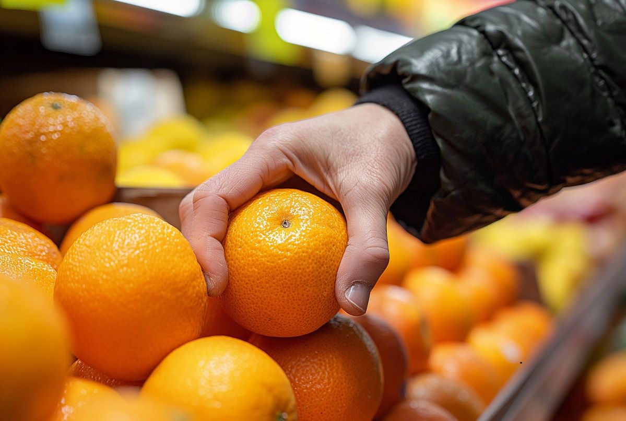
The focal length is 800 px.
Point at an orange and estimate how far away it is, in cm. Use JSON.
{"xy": [131, 294], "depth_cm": 37.1}
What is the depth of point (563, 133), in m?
0.54
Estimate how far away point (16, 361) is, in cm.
30.8
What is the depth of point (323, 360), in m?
0.42
